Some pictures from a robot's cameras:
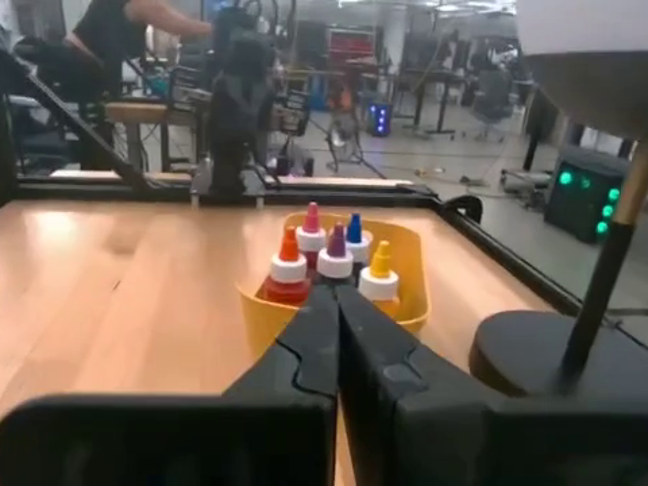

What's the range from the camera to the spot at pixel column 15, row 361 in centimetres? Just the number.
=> 32.8
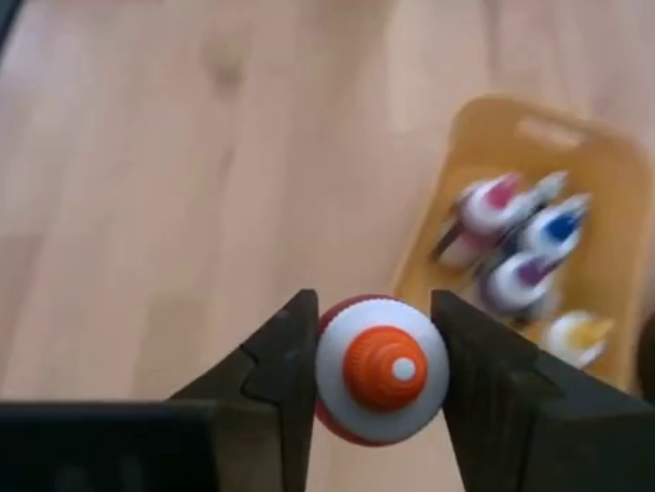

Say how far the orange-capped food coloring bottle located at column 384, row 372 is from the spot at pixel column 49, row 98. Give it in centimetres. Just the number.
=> 45.3
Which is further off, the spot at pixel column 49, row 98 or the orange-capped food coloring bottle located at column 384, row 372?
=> spot at pixel column 49, row 98
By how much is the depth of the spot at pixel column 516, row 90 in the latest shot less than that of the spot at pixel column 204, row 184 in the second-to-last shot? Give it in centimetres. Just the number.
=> 28.9
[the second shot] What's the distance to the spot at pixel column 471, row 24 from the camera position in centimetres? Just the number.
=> 46.3
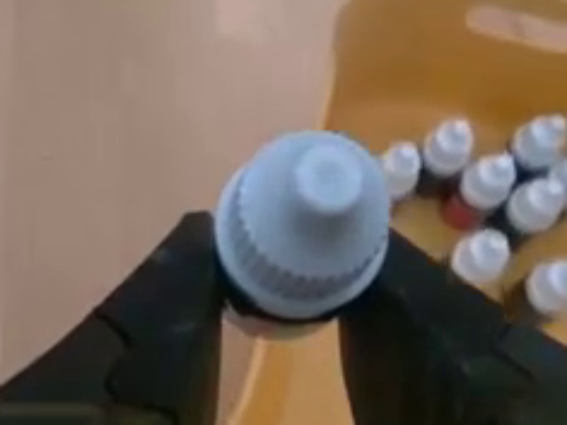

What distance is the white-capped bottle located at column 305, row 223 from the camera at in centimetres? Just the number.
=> 7.0
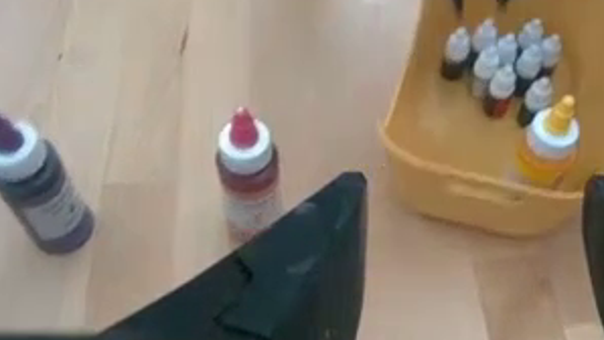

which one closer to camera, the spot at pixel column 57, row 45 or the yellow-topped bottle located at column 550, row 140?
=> yellow-topped bottle located at column 550, row 140
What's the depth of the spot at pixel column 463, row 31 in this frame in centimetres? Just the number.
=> 46.5
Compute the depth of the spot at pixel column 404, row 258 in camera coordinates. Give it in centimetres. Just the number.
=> 42.3
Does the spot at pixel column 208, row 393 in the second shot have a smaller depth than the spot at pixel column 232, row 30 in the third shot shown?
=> yes
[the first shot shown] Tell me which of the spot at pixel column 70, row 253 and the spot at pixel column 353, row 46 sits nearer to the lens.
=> spot at pixel column 70, row 253
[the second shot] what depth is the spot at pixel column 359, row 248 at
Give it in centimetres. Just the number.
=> 36.6
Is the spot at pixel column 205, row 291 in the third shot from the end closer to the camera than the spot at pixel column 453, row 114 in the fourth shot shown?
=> yes
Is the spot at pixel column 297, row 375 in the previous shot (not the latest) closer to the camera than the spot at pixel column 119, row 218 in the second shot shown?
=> yes
